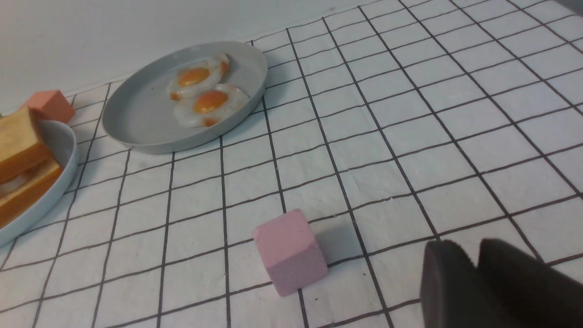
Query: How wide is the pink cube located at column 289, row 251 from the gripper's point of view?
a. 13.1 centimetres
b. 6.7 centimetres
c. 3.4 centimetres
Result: c
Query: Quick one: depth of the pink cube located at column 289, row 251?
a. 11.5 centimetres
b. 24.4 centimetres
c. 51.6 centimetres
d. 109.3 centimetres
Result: b
